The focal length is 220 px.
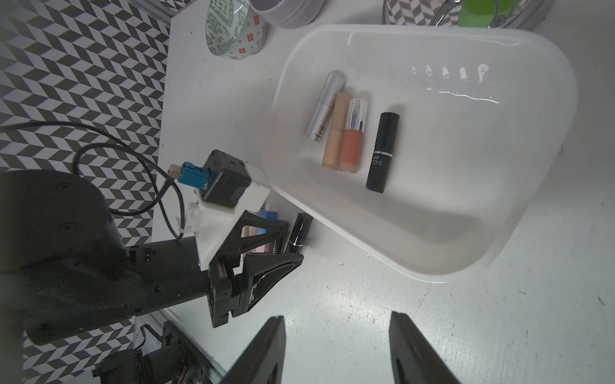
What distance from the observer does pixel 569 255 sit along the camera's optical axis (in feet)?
0.52

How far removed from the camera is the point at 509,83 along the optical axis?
15.9cm

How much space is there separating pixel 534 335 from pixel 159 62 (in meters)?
0.88

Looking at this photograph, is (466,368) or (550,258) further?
(466,368)

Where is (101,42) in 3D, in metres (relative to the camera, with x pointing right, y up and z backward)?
(-0.519, 0.346, -0.503)

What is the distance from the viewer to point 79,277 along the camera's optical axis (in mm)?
134

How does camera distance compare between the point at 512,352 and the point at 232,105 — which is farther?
the point at 232,105

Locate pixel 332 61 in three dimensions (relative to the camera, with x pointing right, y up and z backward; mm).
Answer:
(12, 152, -250)

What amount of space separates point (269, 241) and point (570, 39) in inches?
12.90

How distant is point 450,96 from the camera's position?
20.3 cm

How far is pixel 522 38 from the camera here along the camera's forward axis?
0.426ft

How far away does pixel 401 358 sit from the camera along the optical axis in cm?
7.5

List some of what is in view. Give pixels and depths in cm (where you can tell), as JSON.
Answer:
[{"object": "silver band", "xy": [298, 235]}, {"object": "white storage box", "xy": [499, 172], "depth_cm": 18.2}]

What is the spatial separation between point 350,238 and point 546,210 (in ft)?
0.50

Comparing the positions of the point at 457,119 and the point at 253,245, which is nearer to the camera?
the point at 457,119

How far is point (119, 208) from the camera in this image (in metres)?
0.56

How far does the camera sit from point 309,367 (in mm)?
283

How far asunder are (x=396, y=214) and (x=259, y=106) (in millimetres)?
275
